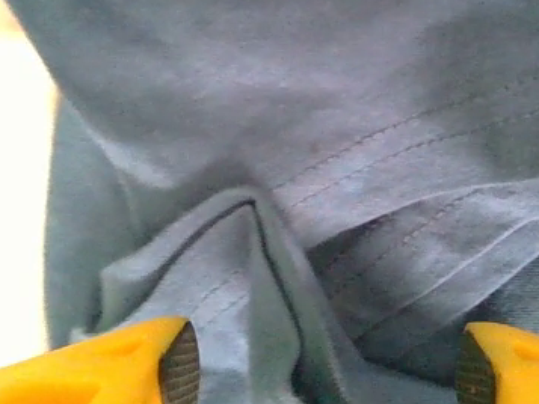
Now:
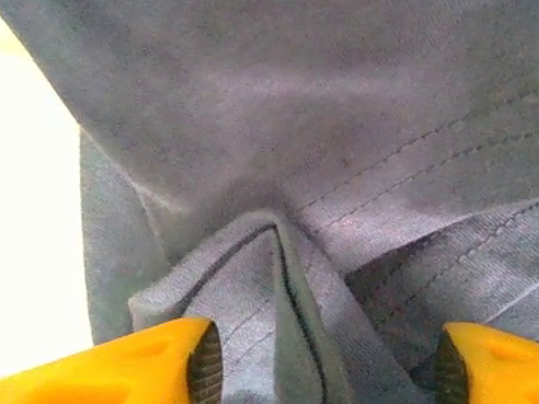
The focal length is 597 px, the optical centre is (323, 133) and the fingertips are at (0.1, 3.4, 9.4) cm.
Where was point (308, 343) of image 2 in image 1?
[287, 301]
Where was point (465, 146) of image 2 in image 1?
[418, 140]
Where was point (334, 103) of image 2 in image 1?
[308, 96]
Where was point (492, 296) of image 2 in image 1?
[430, 271]
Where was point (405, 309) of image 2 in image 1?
[352, 285]
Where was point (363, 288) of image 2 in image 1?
[317, 265]
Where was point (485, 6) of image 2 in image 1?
[445, 23]
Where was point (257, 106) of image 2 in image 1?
[239, 94]
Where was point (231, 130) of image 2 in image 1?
[214, 114]
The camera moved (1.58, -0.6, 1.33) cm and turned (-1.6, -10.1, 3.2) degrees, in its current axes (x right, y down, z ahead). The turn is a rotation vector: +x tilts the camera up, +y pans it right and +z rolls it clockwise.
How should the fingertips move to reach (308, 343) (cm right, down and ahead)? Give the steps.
Same point in image 1: (287, 301)
Lens distortion: small
With the camera's turn undone = (287, 301) rotated by (1.6, 10.1, -3.2) degrees = (401, 283)
Disparity in x = 401 - 308 = 93 px
Pixels from centre = 401 - 323 = 78 px
Depth = (focal length × move right - pixels from centre × move ahead) / disparity = (597 × 1.58 - 78 × 1.33) / 93 = (943.26 - 103.74) / 93 = 839.52 / 93 = 9.0 cm
Right of the camera = (x - centre x) × depth / focal length = (308 - 323) × 9.0 / 597 = -0.2 cm
Down from the camera = (y - centre y) × depth / focal length = (343 - 133) × 9.0 / 597 = 3.2 cm
From the fingertips = (right, down, depth) - fingertips = (-0.2, 3.2, 9.0) - (0.1, 3.4, 9.4) = (-0.3, -0.2, -0.4) cm
Would closing now pinch that exact spot? yes
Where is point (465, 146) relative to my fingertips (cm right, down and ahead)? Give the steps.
Same point in image 1: (418, 140)
Lens distortion: small
With the camera's turn undone = (418, 140) rotated by (1.6, 10.1, -3.2) degrees = (530, 115)
Disparity in x = 530 - 465 = 65 px
Pixels from centre = 530 - 323 = 207 px
Depth = (focal length × move right - pixels from centre × move ahead) / disparity = (597 × 1.58 - 207 × 1.33) / 65 = (943.26 - 275.31) / 65 = 667.95 / 65 = 10.3 cm
Right of the camera = (x - centre x) × depth / focal length = (465 - 323) × 10.3 / 597 = 2.4 cm
Down from the camera = (y - centre y) × depth / focal length = (146 - 133) × 10.3 / 597 = 0.2 cm
From the fingertips = (right, down, depth) - fingertips = (2.4, 0.2, 10.3) - (0.1, 3.4, 9.4) = (2.3, -3.2, 0.9) cm
Would closing now pinch that exact spot? no
